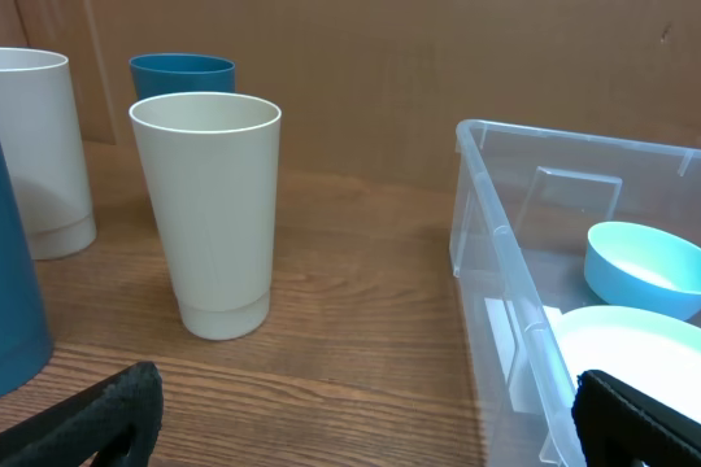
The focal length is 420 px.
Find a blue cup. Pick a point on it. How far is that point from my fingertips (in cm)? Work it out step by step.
Where the fingertips would meet: pixel (367, 383), depth ≈ 9.5 cm
Blue cup: pixel (166, 77), depth ≈ 34.4 cm
Ahead = object depth - fingertip depth = 34.4 - 9.5 = 24.9 cm
Right of the fingertips ≈ -16.7 cm
Down from the fingertips ≈ -16.3 cm
Straight-line distance = √(ahead² + right² + down²) = √(24.9² + (-16.7)² + (-16.3)²) = 34.1 cm
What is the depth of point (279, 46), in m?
0.538
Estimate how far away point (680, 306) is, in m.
0.349
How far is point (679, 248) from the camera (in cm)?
41.2
